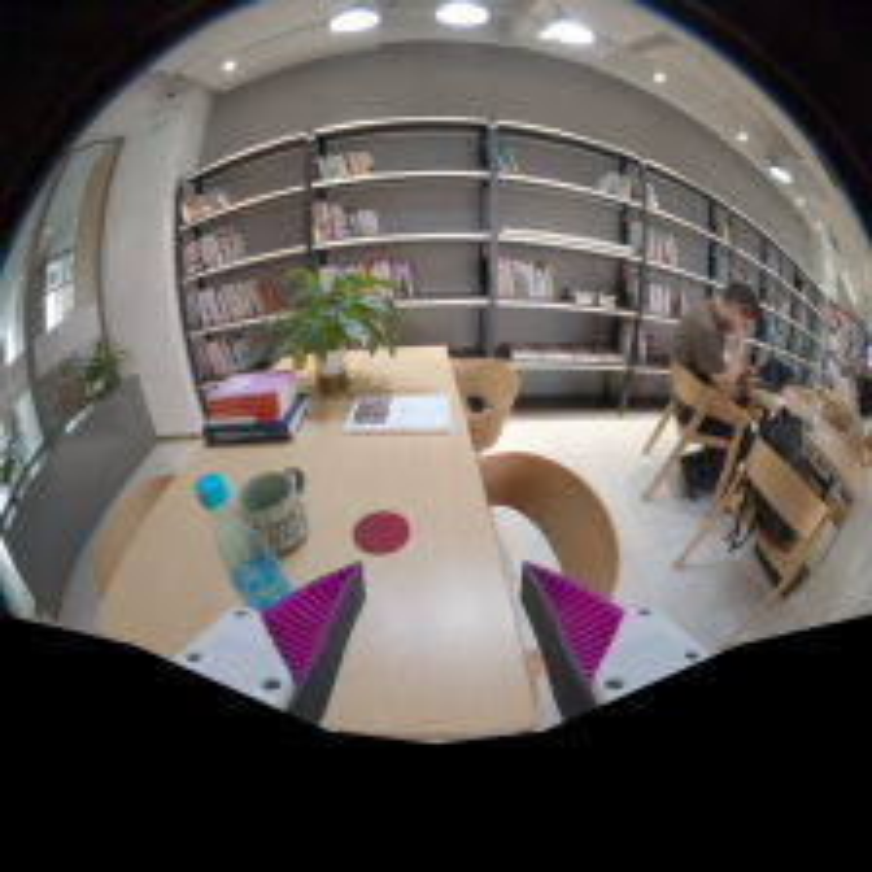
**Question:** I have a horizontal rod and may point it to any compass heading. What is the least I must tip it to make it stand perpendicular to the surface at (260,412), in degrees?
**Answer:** 9 degrees.

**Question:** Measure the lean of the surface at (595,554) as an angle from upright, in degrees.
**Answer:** 23 degrees.

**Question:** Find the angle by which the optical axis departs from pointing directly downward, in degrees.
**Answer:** 59 degrees.

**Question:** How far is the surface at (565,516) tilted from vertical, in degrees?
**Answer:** 16 degrees.

